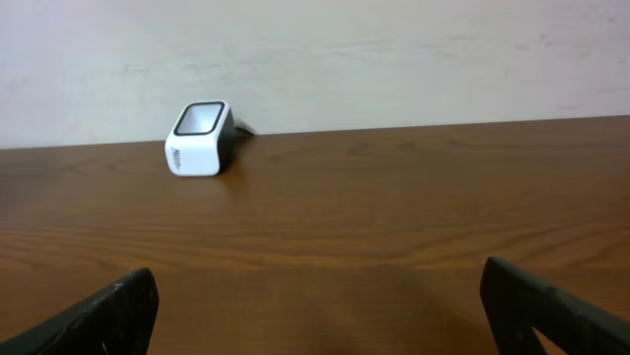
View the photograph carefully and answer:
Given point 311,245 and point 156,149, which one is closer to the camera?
point 311,245

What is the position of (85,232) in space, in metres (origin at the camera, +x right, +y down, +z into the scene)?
(-0.291, 0.072, 0.405)

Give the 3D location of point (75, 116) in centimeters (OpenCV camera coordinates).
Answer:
(-47.9, -12.0, 64.0)

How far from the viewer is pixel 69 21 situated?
0.545 meters

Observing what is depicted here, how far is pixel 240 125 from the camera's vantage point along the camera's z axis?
24.35 inches

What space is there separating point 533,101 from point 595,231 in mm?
306

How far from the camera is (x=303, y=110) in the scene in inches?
23.33

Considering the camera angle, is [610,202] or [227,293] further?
[610,202]

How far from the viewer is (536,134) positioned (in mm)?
510

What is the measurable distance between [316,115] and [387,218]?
0.285 metres

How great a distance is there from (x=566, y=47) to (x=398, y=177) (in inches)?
13.98

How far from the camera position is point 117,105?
2.029 feet

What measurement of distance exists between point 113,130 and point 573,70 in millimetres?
848

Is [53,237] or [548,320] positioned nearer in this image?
[548,320]

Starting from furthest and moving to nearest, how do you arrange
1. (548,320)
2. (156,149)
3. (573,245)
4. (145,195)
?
(156,149) → (145,195) → (573,245) → (548,320)

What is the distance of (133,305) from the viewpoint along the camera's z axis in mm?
85

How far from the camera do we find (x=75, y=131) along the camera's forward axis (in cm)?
65.8

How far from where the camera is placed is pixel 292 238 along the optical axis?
0.359 m

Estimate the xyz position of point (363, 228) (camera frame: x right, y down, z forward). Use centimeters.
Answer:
(5.8, 5.9, 36.2)

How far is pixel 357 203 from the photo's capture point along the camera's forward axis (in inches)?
15.89

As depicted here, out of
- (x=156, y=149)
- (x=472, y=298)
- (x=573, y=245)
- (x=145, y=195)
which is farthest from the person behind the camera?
(x=156, y=149)

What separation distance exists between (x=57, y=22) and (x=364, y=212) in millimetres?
614

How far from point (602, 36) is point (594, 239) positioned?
37.2cm
